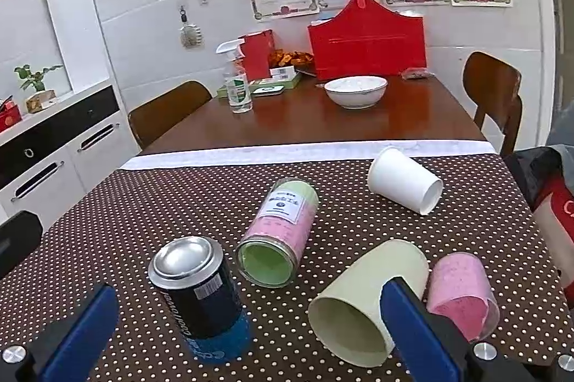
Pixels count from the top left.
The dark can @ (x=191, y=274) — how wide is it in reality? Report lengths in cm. 5.6cm.
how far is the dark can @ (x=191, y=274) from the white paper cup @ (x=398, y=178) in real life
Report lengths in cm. 29.7cm.
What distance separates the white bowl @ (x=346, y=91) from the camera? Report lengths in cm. 78.0cm.
